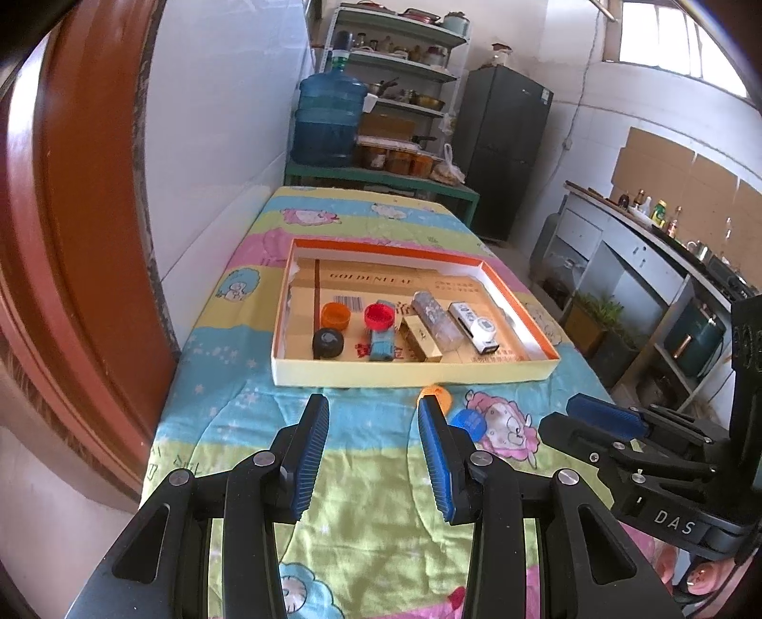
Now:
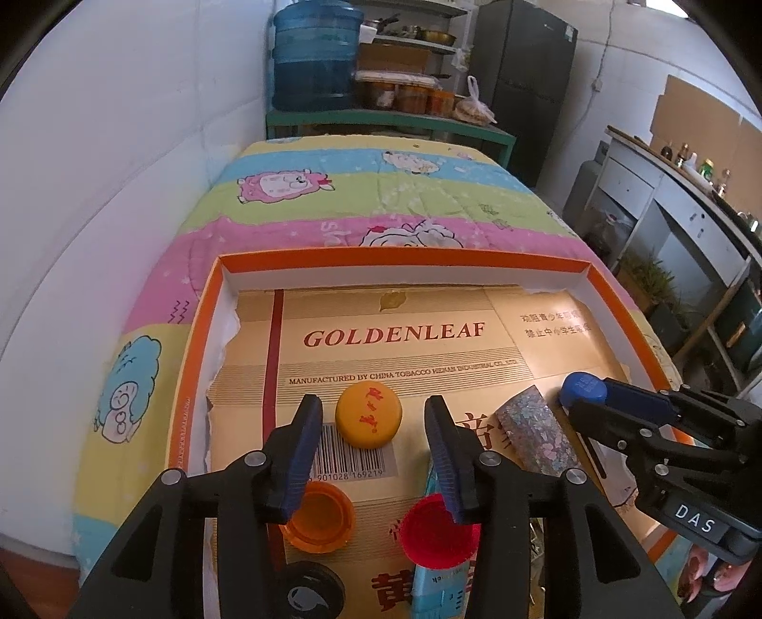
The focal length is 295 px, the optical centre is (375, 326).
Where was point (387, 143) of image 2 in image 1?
[375, 197]
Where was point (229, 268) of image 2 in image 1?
[297, 244]
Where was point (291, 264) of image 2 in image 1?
[326, 247]
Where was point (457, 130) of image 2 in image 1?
[433, 189]
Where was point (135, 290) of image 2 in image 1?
[231, 252]
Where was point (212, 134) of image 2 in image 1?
[263, 176]
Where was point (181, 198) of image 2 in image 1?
[249, 213]
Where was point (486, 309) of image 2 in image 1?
[415, 276]
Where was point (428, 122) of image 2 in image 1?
[410, 182]
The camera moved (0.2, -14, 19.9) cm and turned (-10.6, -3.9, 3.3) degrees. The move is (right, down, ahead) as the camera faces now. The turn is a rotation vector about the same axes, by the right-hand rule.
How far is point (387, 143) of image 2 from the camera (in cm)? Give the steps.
Match in image 1: (375, 197)
Lens distortion: too large to triangulate
Depth by eye ≈ 48.3 cm
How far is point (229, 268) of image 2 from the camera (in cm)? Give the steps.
Match in image 1: (297, 244)
Lens distortion: too large to triangulate
Depth by eye ≈ 16.7 cm
